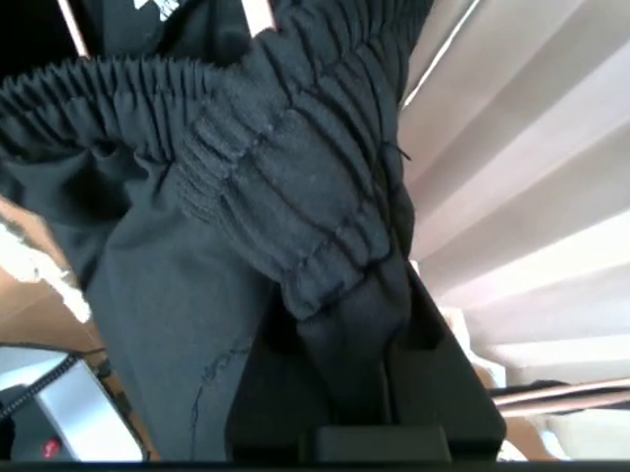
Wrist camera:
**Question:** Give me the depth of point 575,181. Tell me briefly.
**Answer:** 0.699 m.

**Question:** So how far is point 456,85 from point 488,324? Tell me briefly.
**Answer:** ~0.683 m

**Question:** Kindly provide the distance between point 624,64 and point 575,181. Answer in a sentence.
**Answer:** That's roughly 0.202 m.

